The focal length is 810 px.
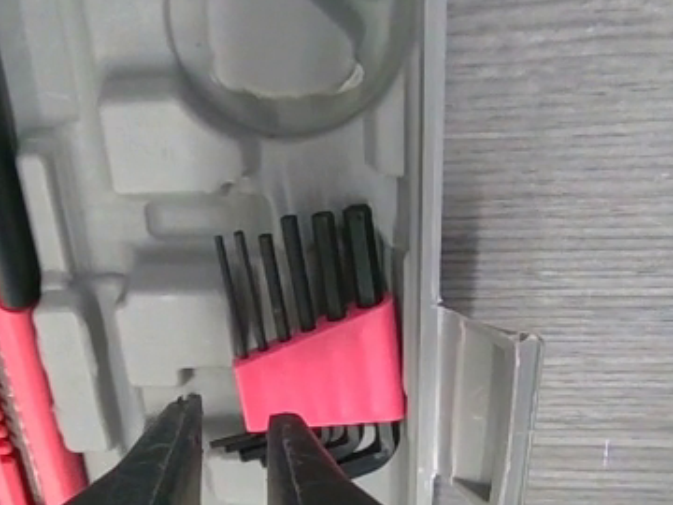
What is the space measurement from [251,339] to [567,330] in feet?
0.230

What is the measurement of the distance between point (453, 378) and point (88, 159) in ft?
0.295

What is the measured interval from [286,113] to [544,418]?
0.094 meters

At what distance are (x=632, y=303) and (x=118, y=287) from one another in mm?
111

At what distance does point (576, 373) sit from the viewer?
7.43 inches

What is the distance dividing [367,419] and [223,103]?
71 mm

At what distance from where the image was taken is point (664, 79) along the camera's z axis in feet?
0.530

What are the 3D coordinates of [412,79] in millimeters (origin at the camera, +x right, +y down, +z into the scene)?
(14, -32, 158)

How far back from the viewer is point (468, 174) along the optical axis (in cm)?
17.2

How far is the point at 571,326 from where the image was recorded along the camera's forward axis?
184 millimetres

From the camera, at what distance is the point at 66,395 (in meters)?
0.183

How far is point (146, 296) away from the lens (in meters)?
0.172

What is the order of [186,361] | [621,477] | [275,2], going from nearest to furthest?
1. [275,2]
2. [186,361]
3. [621,477]

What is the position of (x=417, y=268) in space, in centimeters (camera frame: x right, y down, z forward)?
(1.6, 0.4, 16.4)

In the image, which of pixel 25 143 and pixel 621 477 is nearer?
pixel 25 143

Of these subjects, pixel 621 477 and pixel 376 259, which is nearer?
pixel 376 259

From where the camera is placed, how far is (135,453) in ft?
0.362

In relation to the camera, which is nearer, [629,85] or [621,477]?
[629,85]

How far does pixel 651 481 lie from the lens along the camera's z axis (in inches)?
7.85

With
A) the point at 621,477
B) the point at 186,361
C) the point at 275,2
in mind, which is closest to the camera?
the point at 275,2

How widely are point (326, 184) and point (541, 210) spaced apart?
4.5cm

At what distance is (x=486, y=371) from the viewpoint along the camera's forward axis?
0.172 m

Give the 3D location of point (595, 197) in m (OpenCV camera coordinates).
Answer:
(0.052, -0.011, 0.171)
